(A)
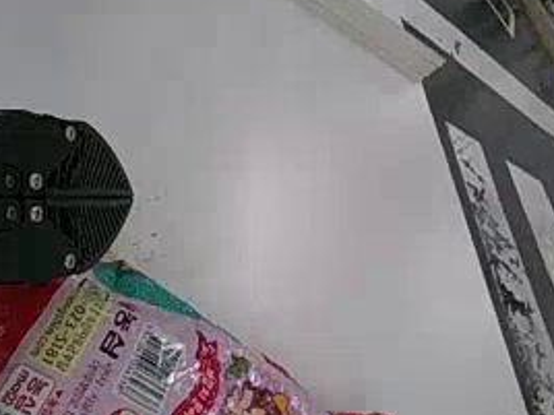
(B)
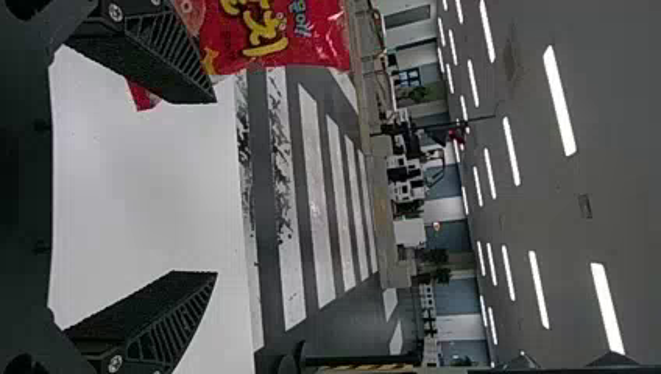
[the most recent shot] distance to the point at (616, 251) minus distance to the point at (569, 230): -99.8 centimeters
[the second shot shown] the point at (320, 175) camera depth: 376.9 centimeters
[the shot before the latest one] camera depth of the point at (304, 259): 33.4 centimeters
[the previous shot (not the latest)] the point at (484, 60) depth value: 399.0 centimeters
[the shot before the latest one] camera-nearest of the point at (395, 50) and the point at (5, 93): The point at (5, 93)
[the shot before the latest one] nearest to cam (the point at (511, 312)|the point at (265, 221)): The point at (265, 221)
